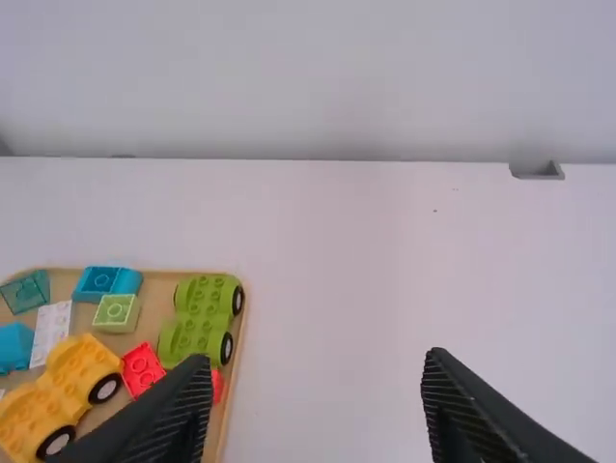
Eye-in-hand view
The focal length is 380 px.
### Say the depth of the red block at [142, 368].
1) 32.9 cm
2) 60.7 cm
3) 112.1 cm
1

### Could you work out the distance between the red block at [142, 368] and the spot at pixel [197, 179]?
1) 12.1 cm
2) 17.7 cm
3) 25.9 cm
3

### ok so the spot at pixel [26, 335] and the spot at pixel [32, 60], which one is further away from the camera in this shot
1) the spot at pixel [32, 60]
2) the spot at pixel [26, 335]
1

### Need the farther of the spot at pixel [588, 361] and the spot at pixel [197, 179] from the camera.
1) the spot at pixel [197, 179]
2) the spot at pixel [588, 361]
1

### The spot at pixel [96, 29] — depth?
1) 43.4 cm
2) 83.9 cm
1

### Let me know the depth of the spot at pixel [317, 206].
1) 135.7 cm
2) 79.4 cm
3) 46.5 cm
3

